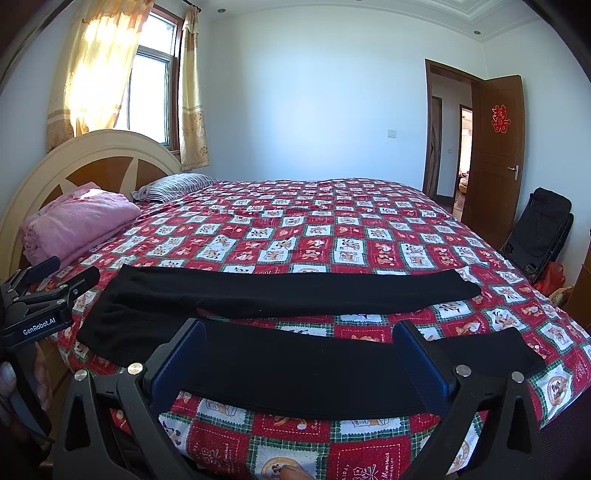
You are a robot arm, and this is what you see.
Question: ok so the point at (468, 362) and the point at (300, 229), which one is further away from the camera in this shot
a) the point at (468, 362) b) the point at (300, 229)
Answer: b

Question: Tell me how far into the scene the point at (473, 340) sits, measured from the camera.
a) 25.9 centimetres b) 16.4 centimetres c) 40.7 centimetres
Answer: a

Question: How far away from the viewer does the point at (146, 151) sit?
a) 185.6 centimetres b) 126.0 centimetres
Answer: b

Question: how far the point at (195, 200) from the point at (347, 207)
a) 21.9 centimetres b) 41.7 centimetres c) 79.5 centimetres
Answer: c

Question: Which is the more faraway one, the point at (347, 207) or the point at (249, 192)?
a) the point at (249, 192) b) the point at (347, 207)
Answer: a

